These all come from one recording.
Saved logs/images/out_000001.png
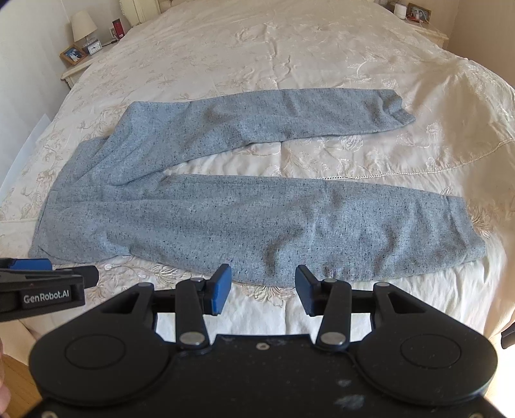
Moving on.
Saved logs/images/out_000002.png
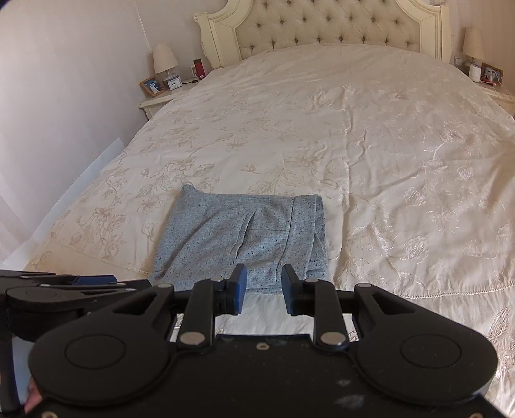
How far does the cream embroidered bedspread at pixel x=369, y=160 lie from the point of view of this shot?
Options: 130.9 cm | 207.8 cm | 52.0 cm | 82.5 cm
52.0 cm
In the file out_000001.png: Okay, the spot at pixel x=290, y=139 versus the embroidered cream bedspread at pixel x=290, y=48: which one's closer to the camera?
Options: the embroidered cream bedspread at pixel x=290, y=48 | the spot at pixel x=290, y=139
the spot at pixel x=290, y=139
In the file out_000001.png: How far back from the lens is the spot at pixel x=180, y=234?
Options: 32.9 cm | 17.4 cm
32.9 cm
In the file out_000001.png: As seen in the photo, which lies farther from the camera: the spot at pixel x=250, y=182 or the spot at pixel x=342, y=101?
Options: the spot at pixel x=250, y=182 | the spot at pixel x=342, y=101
the spot at pixel x=342, y=101
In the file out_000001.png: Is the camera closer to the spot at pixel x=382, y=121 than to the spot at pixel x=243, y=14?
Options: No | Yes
Yes
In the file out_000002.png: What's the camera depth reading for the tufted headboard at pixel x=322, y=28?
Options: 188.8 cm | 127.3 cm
127.3 cm
